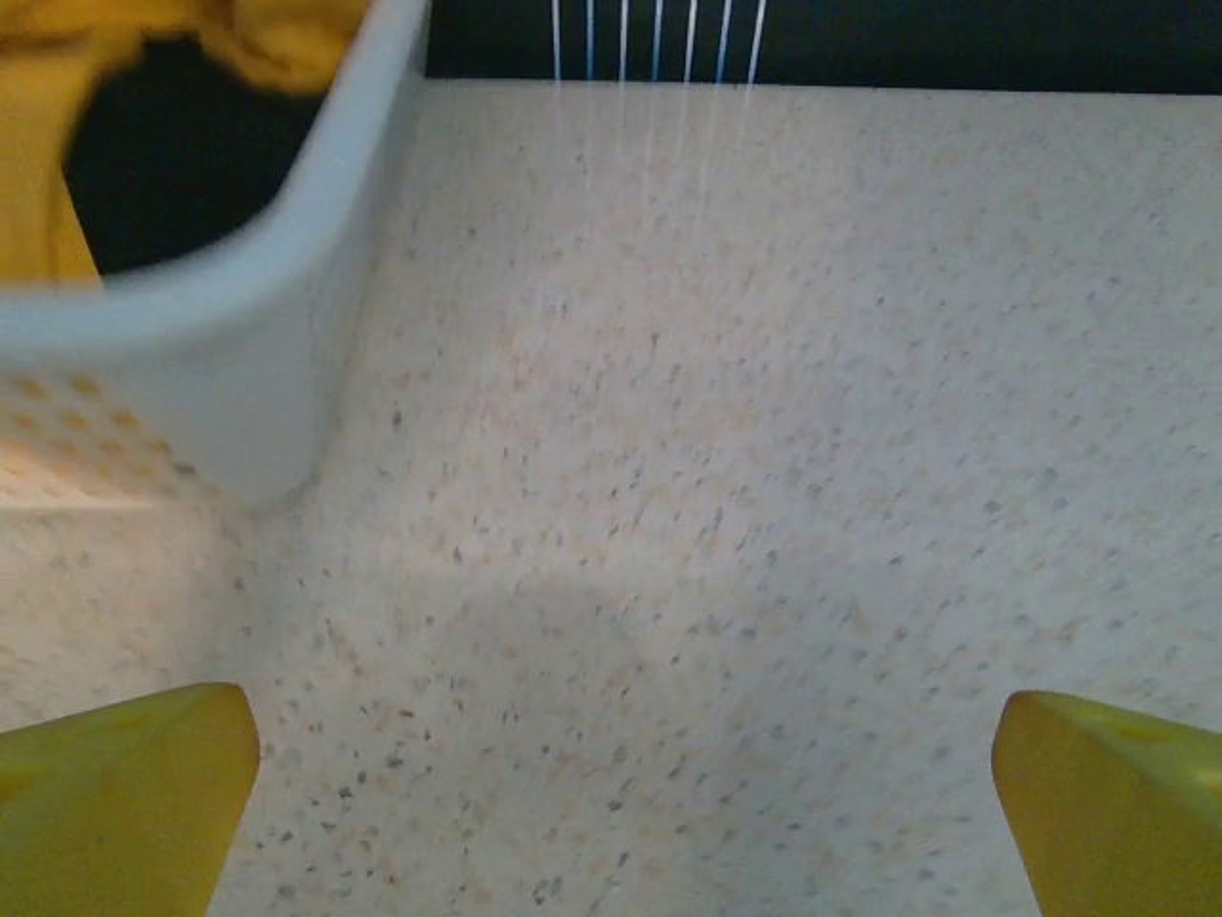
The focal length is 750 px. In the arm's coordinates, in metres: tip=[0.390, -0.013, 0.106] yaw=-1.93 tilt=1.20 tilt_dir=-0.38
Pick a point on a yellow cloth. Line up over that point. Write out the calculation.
Yellow cloth: pixel (62, 46)
Spot straight below the gripper: (604, 888)
Offset right in the picture ≈ -0.160 m
Offset up in the picture ≈ 0.189 m
Picture right, in the arm's axes = (cos(yaw), sin(yaw)) = (cos(-1.93), sin(-1.93)) = (-0.352, -0.936)
Picture up, in the arm's axes = (-sin(yaw), cos(yaw)) = (0.936, -0.352)
Move = offset right · picture right + offset up · picture up = -0.160 · (-0.352, -0.936) + 0.189 · (0.936, -0.352) = (0.233, 0.083) m
New position = tip + move = (0.390, -0.013) + (0.233, 0.083) = (0.623, 0.070) m
Length of the move = √(0.233² + 0.083²) = 0.247 m
Lined up before moving (within 0.02 m)? 0.247 ≥ 0.02, so no
